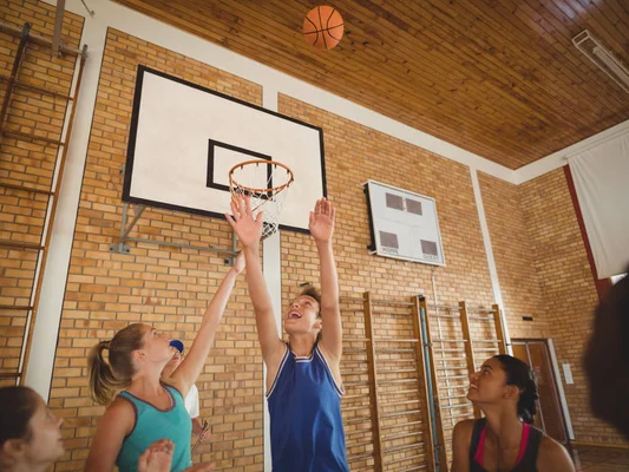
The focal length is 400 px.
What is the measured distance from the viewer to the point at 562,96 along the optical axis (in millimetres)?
6470

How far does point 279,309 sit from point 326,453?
120 inches

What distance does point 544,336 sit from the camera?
7498mm

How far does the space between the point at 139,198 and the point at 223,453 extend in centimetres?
245

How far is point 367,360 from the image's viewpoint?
16.6 feet

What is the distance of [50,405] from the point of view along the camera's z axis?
10.3 feet

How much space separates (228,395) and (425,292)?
338 centimetres

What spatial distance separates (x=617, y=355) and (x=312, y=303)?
1.39 metres

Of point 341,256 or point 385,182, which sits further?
point 385,182

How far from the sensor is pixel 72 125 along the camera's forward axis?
3.87 meters

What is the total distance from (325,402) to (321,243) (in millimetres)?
685

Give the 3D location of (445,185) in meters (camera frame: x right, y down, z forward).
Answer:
(2.35, -0.90, 7.14)

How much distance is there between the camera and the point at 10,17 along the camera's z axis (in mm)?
3871

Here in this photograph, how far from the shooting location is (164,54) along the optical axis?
466 cm

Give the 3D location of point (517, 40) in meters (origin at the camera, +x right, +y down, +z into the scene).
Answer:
(2.74, -2.64, 5.37)

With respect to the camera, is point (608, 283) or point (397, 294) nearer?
point (397, 294)

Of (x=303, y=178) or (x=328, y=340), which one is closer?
(x=328, y=340)

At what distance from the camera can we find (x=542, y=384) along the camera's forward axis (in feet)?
23.6

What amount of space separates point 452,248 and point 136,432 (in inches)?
237

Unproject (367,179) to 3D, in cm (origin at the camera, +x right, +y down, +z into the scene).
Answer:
(80, -84, 602)

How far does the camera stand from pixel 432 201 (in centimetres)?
660

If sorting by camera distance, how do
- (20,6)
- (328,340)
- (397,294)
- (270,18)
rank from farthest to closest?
1. (397,294)
2. (270,18)
3. (20,6)
4. (328,340)

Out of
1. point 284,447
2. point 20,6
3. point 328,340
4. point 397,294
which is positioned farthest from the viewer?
point 397,294
